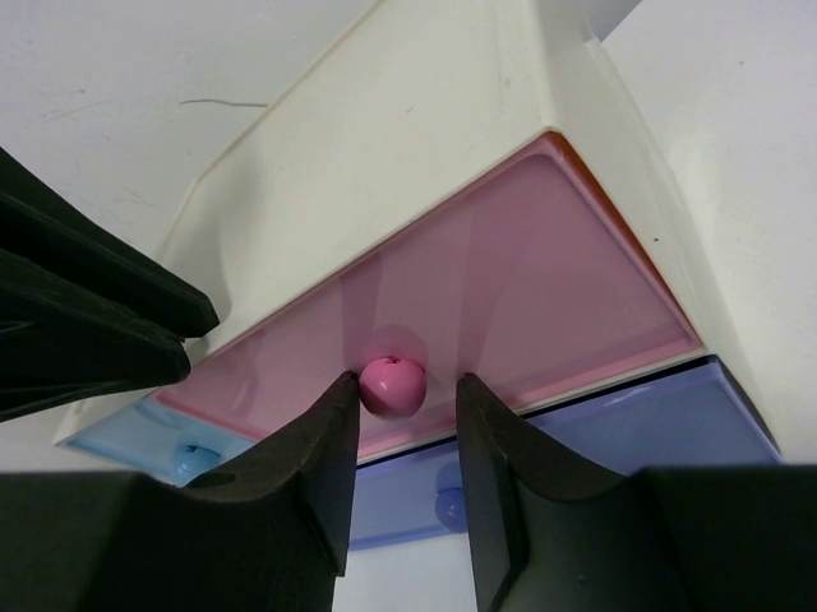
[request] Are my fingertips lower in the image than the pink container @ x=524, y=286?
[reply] yes
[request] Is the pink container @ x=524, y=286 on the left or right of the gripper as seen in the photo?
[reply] right
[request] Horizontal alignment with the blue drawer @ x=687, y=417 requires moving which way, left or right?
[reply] right
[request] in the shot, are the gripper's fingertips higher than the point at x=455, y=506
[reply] yes
